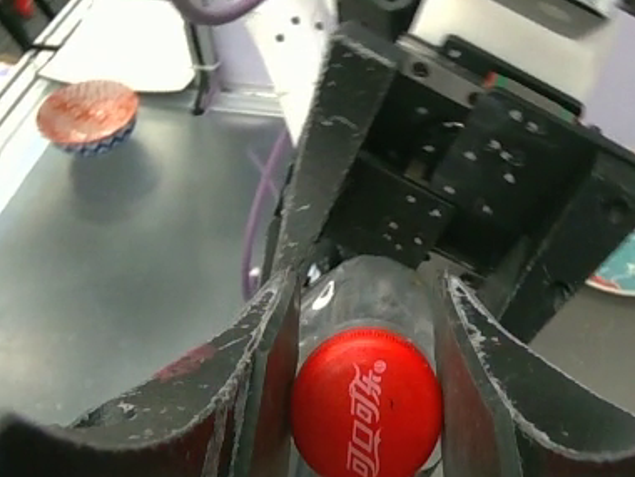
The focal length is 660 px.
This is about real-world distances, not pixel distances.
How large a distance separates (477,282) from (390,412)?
0.14m

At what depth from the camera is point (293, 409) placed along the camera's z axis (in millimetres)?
125

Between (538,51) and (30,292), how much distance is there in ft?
2.14

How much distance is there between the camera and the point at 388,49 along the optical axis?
18.8 cm

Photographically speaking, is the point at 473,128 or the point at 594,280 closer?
the point at 473,128

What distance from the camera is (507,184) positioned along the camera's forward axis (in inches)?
8.23

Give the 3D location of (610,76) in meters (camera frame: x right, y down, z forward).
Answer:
(0.359, -0.198, 0.759)

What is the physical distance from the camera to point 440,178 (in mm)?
218

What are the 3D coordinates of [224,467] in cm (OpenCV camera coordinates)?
(-1.0, 2.6, 7.7)

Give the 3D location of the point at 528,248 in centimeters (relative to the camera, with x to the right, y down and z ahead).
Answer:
(6.9, 0.3, 20.8)

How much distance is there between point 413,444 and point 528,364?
0.124 feet

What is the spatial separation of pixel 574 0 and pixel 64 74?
0.89 meters

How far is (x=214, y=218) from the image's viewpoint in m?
0.77

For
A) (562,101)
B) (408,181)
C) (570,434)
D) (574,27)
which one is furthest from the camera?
(408,181)

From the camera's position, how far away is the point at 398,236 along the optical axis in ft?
0.80

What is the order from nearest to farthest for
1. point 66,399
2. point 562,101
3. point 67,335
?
point 562,101
point 66,399
point 67,335

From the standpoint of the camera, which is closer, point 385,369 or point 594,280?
point 385,369

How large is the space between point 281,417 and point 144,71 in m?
0.88

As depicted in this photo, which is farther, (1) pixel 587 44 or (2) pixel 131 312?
(2) pixel 131 312

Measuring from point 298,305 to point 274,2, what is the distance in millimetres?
425

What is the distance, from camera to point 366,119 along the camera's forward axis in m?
0.19

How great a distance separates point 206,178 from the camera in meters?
0.81

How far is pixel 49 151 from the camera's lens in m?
0.85
